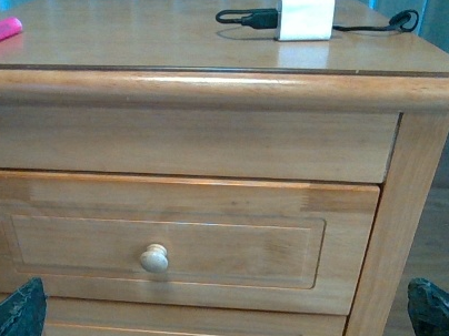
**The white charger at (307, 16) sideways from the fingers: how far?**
97 mm right.

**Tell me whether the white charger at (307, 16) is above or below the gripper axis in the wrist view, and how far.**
Approximately 11 mm up.

